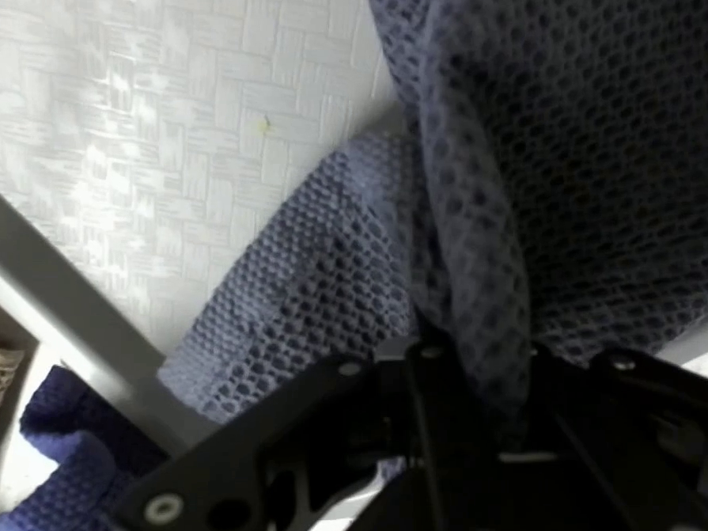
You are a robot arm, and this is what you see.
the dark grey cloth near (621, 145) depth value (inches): 6
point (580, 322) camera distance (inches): 6
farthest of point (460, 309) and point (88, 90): point (88, 90)
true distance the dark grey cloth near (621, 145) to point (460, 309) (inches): 3
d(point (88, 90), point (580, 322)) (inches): 6
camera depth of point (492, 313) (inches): 5
